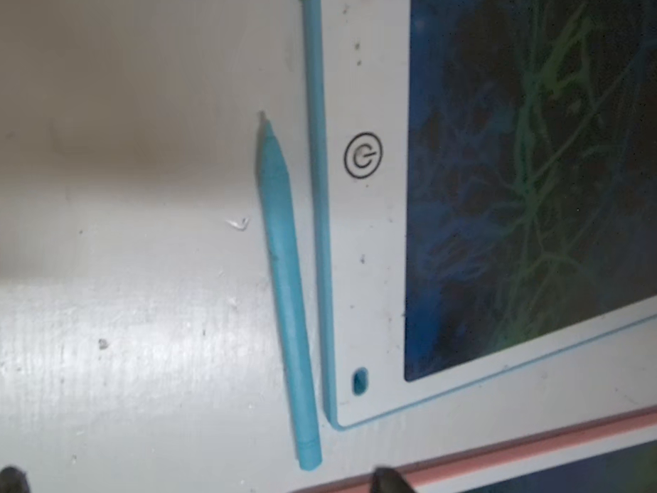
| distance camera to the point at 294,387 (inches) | 6.8 |
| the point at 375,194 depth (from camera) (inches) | 6.4 |
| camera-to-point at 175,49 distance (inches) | 4.6 |
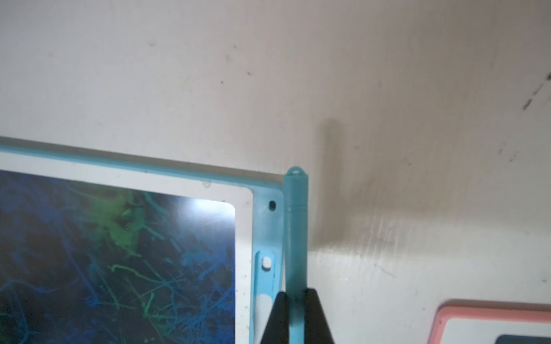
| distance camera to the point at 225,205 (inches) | 4.2 |
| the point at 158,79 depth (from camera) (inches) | 3.7 |
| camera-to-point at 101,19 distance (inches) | 3.5 |
